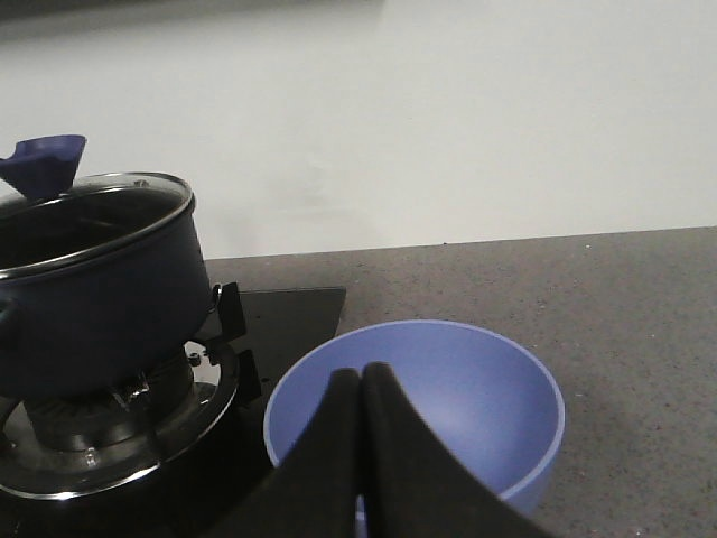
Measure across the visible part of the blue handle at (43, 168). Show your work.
Actual span ≈ 4.2 cm
Edges: (43, 137), (43, 201)
Span in pixels = 201 - 137 = 64 px
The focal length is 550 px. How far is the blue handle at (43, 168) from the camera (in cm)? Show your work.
Depth = focal length · actual span / span in pixels = 550 · 4.2 / 64 = 36.1 cm
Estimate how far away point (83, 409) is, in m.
0.349
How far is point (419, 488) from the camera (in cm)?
7.1
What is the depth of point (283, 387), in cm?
30.3
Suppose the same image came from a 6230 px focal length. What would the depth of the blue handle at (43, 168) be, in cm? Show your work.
Depth = focal length · actual span / span in pixels = 6230 · 4.2 / 64 = 408.8 cm
